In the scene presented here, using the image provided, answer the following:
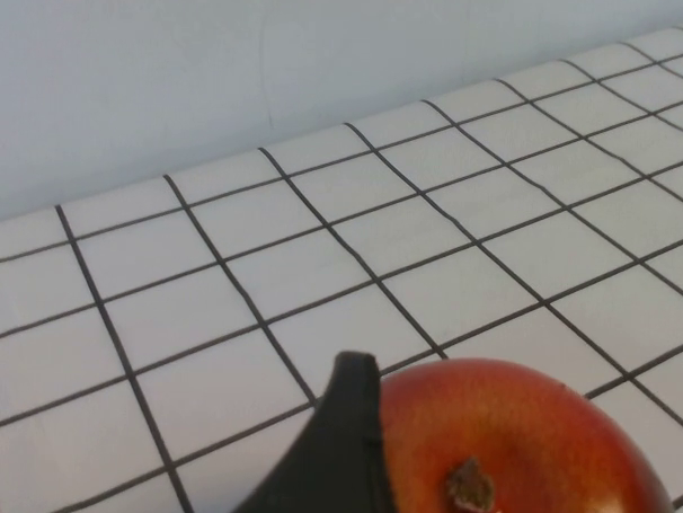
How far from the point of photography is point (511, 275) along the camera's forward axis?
10.61 inches

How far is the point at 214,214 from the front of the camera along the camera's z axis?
304 millimetres

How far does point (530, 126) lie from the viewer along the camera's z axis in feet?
1.184

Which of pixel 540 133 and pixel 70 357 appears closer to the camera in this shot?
pixel 70 357

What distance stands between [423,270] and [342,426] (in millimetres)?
187

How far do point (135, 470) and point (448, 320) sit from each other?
118mm

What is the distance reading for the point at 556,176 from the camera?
0.324 m

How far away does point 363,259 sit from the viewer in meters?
0.278

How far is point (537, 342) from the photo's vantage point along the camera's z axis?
0.795 feet

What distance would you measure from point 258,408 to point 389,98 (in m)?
0.209

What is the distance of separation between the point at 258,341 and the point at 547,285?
113 millimetres

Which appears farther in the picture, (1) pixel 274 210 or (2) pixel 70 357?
(1) pixel 274 210

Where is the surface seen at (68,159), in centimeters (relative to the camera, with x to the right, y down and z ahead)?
(-12.0, -4.3, 30.0)

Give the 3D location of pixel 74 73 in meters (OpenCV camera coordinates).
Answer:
(-0.109, -0.075, 0.281)

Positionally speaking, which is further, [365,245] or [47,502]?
[365,245]

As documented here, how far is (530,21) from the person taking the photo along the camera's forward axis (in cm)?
39.7

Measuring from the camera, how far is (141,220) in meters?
0.302

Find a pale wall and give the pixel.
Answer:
(200, 77)
